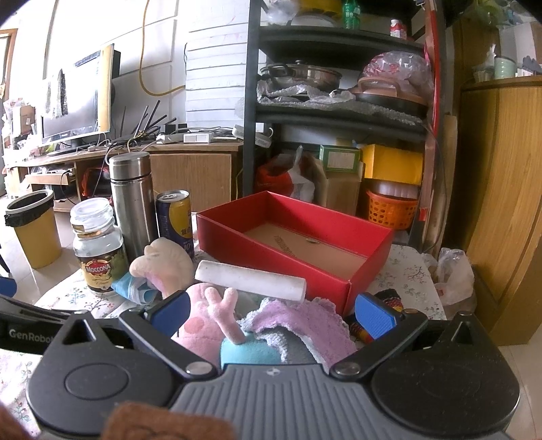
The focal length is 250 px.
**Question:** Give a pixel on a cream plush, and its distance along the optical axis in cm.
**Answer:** [166, 264], 28 centimetres

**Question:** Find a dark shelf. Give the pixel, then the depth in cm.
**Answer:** [339, 112], 61 centimetres

